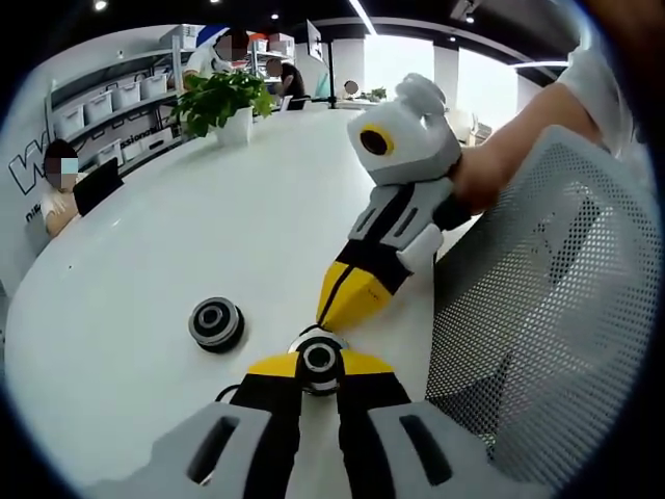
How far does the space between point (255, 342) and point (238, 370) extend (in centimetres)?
2.6

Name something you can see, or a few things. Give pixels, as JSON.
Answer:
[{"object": "rubber ring", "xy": [313, 341]}]

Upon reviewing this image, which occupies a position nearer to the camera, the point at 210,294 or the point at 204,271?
the point at 210,294

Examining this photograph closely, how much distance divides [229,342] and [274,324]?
0.127 feet

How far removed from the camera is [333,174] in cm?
37.6

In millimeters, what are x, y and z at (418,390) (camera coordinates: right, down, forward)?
(59, 92, 117)

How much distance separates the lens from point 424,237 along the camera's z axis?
123 mm

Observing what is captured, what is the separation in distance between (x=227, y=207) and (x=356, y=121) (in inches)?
9.29

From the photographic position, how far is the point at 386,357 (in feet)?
0.454

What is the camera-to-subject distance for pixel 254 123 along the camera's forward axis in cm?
107.9

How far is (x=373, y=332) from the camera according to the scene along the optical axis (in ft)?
0.506

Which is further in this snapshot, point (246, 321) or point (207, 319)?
point (246, 321)

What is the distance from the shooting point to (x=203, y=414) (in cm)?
4.6

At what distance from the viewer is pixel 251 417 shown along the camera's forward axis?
5.0cm

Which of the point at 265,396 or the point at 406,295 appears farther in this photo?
the point at 406,295

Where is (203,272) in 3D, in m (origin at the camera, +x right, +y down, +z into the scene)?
(-0.131, 0.020, 0.201)

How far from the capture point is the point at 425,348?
0.140m

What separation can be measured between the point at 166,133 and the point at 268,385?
108.35 inches
